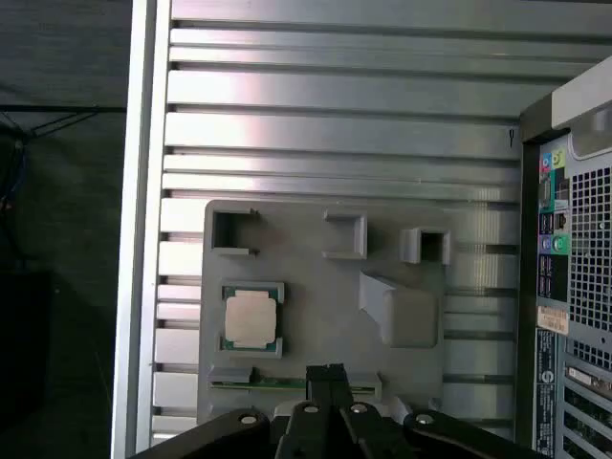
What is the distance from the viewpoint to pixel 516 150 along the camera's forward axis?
349 mm

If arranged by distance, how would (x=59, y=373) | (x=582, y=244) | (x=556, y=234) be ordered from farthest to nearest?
(x=59, y=373), (x=556, y=234), (x=582, y=244)

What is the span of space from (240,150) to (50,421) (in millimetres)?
1295

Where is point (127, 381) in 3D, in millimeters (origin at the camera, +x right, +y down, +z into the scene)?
(-161, 135, 344)

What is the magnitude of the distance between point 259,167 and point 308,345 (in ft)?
0.547

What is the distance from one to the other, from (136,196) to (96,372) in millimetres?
1074

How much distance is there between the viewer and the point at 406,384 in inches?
13.28

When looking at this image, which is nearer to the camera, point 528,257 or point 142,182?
point 528,257

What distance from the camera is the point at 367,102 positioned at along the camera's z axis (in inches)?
13.81

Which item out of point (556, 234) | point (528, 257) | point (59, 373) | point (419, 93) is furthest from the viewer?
point (59, 373)

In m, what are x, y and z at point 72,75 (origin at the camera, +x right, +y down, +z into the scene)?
(-0.761, -0.520, 1.231)

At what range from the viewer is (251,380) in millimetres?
327

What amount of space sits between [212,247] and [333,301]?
0.382 feet

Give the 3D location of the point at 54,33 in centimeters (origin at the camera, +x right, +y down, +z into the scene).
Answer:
(-82.0, -65.8, 123.6)

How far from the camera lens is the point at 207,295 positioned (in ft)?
1.113

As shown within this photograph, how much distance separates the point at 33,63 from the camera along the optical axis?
1.233 m

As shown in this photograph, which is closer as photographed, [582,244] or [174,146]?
[582,244]

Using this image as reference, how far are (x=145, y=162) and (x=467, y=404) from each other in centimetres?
37.1

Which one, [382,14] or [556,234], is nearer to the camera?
[556,234]

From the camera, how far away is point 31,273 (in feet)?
3.607

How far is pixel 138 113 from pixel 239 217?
0.137 metres

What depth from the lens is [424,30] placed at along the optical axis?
35.3 cm

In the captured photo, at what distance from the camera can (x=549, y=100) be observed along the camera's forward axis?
29.8cm
